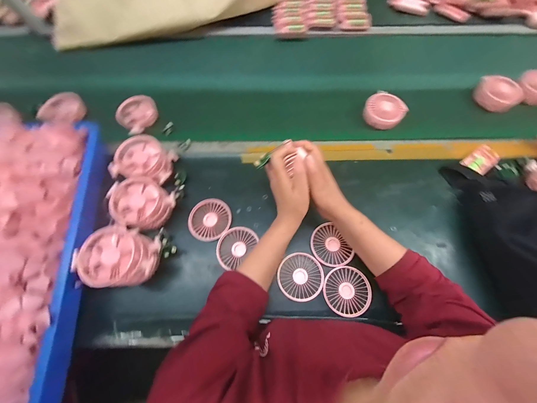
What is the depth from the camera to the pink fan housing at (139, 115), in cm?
57.8
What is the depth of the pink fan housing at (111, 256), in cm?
41.5
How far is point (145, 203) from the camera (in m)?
0.426
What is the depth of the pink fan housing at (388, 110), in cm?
56.5
